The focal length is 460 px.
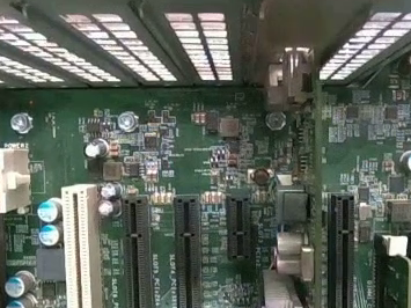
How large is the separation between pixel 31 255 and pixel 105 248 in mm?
31

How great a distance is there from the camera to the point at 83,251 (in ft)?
0.580

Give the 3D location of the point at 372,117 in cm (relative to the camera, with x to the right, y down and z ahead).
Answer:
(6.7, -1.5, 17.9)

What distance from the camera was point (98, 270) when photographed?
0.603 feet

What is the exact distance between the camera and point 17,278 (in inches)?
7.27

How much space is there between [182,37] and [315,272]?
70 mm

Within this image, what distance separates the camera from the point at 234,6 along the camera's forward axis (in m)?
0.087

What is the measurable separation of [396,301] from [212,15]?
0.126 m

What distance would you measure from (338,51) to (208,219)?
91 millimetres

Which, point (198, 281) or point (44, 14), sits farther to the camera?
point (198, 281)

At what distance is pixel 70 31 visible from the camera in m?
0.105

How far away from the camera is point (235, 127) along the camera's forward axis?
0.182m

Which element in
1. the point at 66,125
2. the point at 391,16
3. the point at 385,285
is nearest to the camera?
the point at 391,16

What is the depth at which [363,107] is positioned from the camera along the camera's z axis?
0.180 meters

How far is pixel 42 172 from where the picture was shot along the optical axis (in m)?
0.191

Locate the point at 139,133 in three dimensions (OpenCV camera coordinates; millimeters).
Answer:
(-26, -8, 188)

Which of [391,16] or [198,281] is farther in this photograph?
[198,281]

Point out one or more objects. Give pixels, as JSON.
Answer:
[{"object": "gpu", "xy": [288, 252]}]
